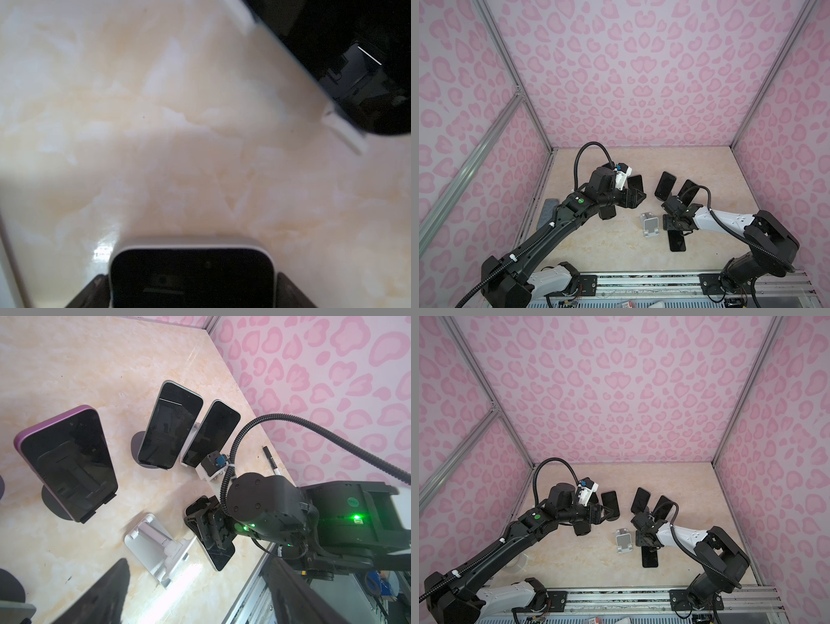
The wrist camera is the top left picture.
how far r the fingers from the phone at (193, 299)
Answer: 7 mm
